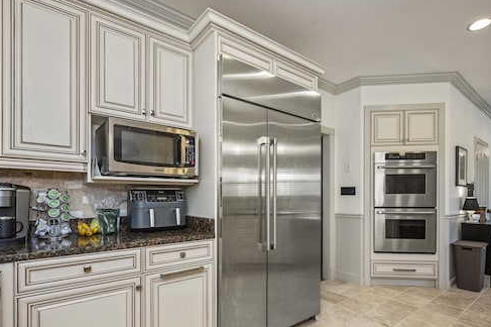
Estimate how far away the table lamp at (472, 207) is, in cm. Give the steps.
Edge pixels: (472, 196), (472, 219)
Actual size ≈ 30.3 cm
Size in pixels = 219 - 196 = 23 px
Focal length ≈ 280 px
Depth = focal length * actual size / size in pixels = 280 * 30.3 / 23 = 368.9 cm
